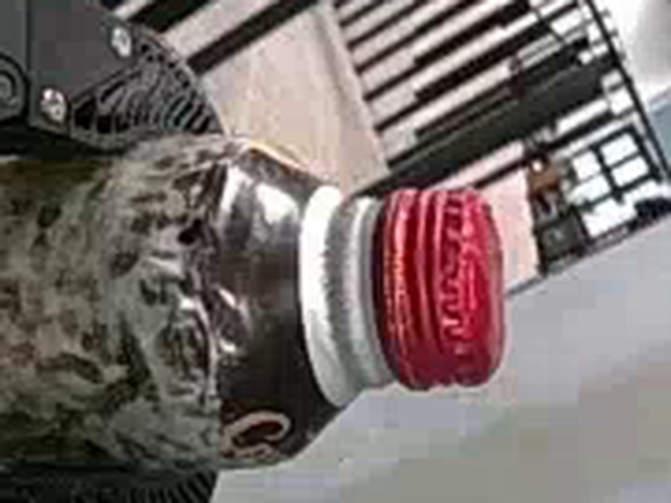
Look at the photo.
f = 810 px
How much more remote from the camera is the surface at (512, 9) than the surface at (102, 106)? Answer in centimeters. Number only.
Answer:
343.2
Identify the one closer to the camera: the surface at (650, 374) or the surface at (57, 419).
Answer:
surface at (57, 419)
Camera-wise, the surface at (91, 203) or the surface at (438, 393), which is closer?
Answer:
surface at (91, 203)
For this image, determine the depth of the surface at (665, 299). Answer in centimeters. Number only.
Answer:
18.2
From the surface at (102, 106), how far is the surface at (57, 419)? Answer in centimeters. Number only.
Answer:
5.3
